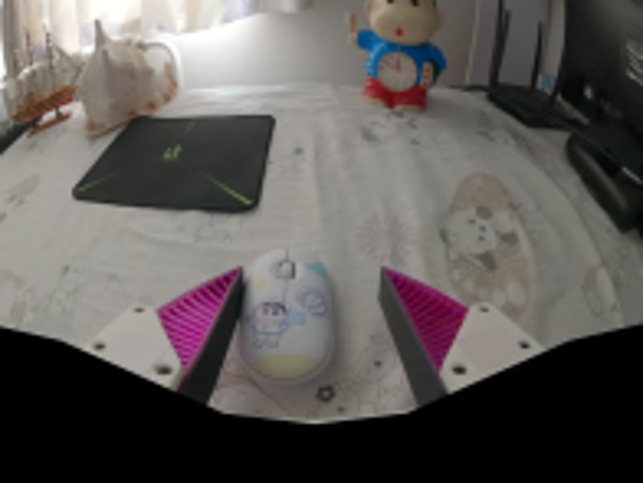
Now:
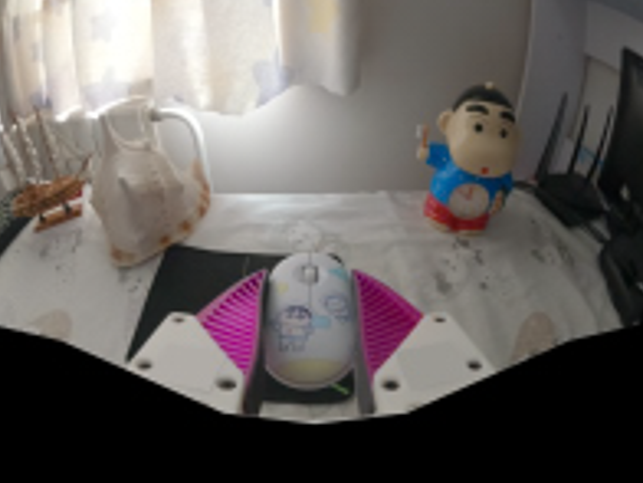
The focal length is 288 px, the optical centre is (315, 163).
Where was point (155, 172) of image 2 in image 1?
[131, 57]
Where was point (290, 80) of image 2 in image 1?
[255, 8]
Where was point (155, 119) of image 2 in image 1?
[141, 48]
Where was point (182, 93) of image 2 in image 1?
[163, 21]
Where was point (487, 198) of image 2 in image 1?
[415, 70]
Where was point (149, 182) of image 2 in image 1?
[125, 62]
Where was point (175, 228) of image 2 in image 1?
[142, 105]
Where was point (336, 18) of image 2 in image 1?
out of view
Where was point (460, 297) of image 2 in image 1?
[387, 146]
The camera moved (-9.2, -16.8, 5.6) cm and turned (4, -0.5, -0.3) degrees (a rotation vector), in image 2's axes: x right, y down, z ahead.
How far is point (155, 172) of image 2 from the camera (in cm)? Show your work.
Match in image 1: (131, 57)
Lens distortion: too large to triangulate
Depth ~ 35.5 cm
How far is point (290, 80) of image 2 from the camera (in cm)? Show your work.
Match in image 1: (255, 8)
Lens distortion: too large to triangulate
Depth ~ 61.5 cm
